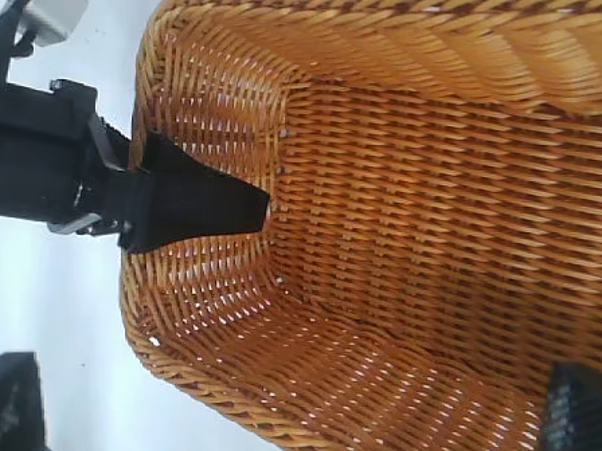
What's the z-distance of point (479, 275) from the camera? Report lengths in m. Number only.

0.311

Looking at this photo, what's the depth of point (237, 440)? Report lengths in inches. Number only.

16.4

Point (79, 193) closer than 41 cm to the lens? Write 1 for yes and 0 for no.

1

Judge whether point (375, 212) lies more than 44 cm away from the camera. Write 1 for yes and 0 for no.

0

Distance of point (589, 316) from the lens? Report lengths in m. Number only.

0.283

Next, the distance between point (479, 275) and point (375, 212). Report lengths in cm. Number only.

6.2

